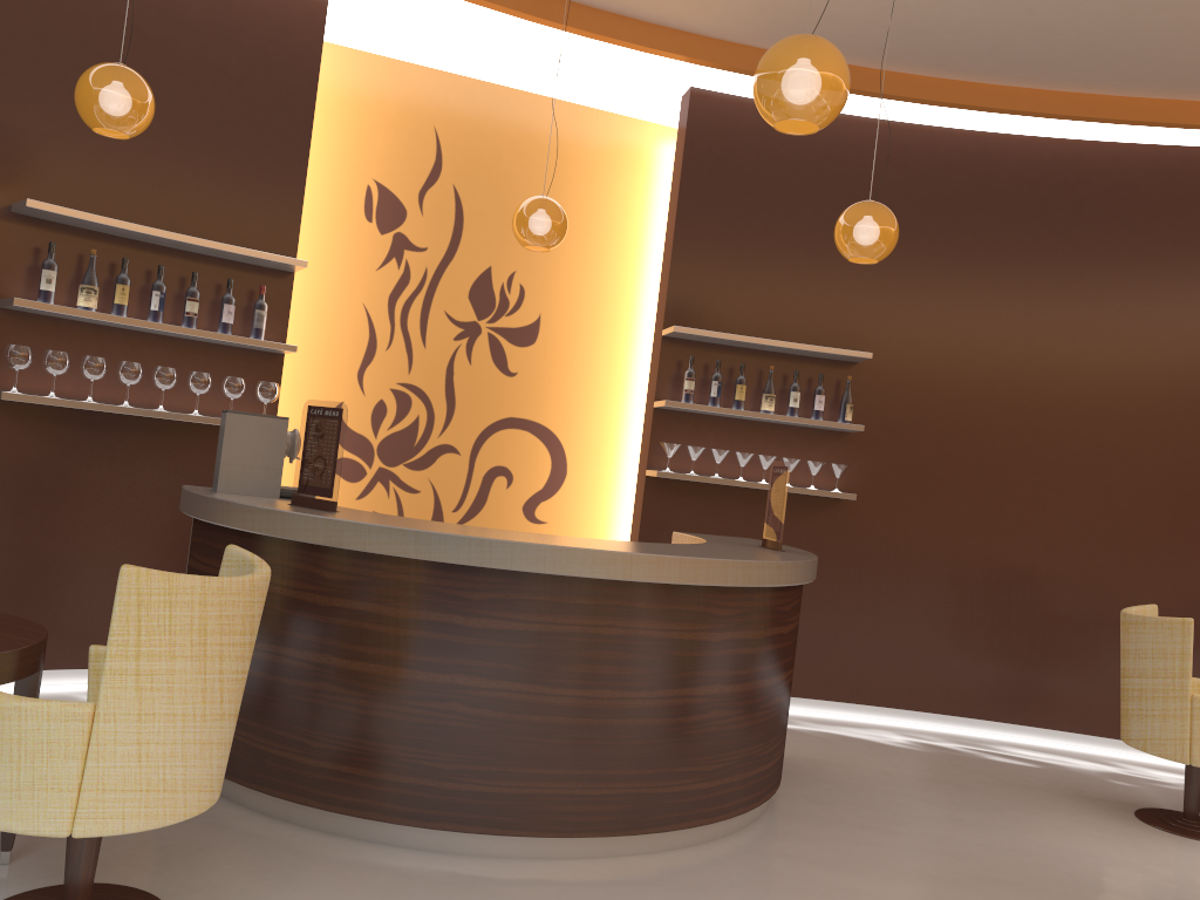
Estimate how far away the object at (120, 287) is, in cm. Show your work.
Edges: (125, 257), (118, 316)
Actual size ≈ 28.5 cm
Size in the image = sqrt((125 - 118)^2 + (316 - 257)^2) = 59 px
Focal length ≈ 1040 px
Depth = focal length * actual size / size in the image = 1040 * 28.5 / 59 = 502.4 cm
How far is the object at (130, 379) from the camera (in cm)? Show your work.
Edges: (130, 361), (126, 406)
Actual size ≈ 22.4 cm
Size in the image = sqrt((130 - 126)^2 + (406 - 361)^2) = 45 px
Depth = focal length * actual size / size in the image = 1040 * 22.4 / 45 = 517.7 cm
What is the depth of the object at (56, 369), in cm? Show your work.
Edges: (54, 350), (54, 398)
Actual size ≈ 22.6 cm
Size in the image = 398 - 350 = 48 px
Depth = focal length * actual size / size in the image = 1040 * 22.6 / 48 = 489.7 cm
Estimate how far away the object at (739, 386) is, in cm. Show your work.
Edges: (743, 363), (738, 410)
Actual size ≈ 28.5 cm
Size in the image = sqrt((743 - 738)^2 + (410 - 363)^2) = 47 px
Depth = focal length * actual size / size in the image = 1040 * 28.5 / 47 = 630.6 cm
